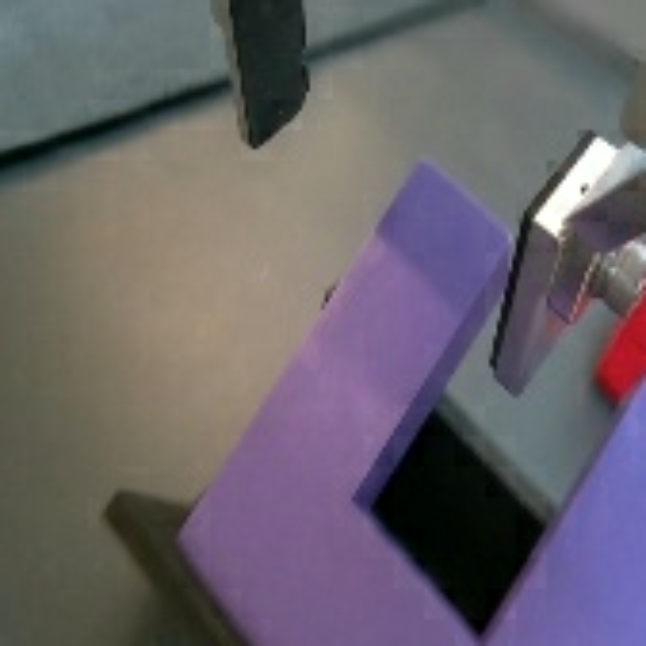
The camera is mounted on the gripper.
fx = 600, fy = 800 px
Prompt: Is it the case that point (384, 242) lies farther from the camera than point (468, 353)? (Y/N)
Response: N.

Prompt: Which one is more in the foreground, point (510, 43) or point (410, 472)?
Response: Point (410, 472).

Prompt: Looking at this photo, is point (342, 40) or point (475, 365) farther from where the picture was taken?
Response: Point (342, 40).

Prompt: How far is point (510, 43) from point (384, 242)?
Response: Around 398 millimetres.

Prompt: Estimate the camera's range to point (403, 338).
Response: Around 149 millimetres.

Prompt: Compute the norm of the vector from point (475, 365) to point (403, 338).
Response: Around 124 millimetres.

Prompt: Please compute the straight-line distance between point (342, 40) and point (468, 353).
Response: Around 210 millimetres.

